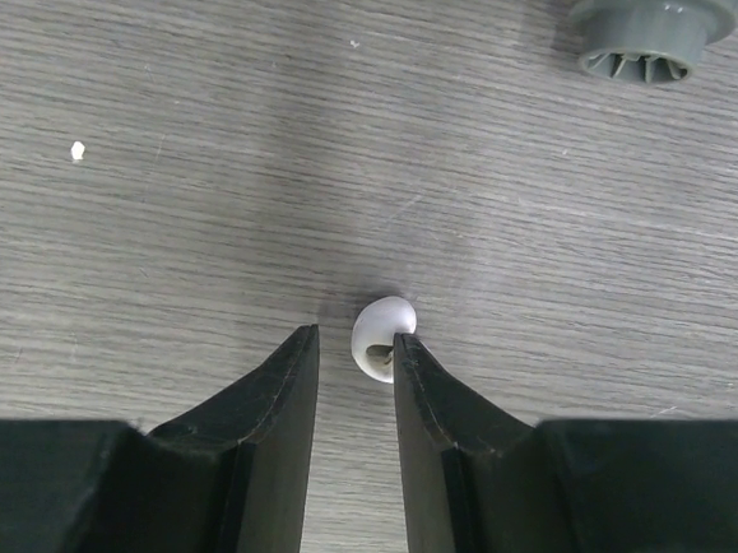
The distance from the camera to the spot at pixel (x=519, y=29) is 14.1 cm.
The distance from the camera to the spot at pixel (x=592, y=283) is 16.4 cm.
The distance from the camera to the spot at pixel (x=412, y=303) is 15.9 cm.
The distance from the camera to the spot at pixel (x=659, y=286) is 16.7 cm.
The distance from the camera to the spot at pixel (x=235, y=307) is 15.3 cm.
